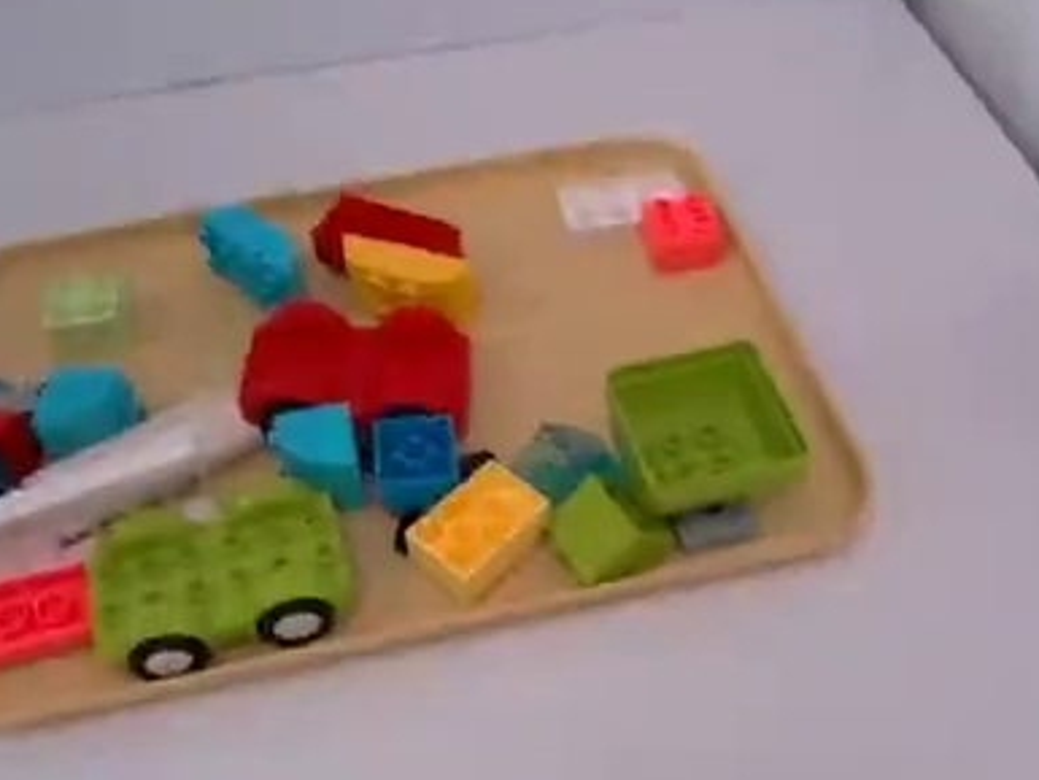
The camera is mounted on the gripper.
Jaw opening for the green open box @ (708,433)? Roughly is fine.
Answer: 7 centimetres
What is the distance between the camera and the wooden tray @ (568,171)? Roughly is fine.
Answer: 56 centimetres
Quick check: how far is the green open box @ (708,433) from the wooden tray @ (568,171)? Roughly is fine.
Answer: 20 centimetres
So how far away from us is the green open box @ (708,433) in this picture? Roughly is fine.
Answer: 43 centimetres
